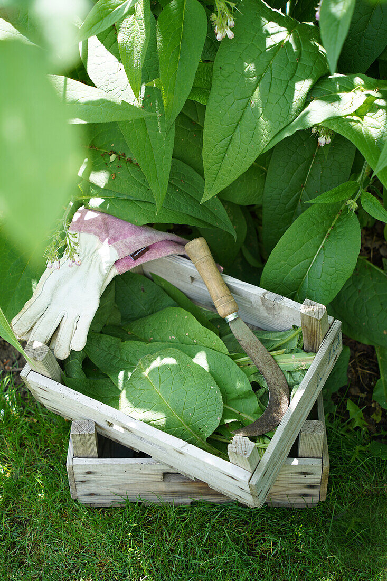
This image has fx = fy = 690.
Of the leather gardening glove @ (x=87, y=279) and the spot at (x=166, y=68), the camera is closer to the spot at (x=166, y=68).
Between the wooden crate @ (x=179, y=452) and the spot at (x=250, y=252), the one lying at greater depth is the spot at (x=250, y=252).
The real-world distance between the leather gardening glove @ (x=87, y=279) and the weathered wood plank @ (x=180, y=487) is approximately 34 centimetres.
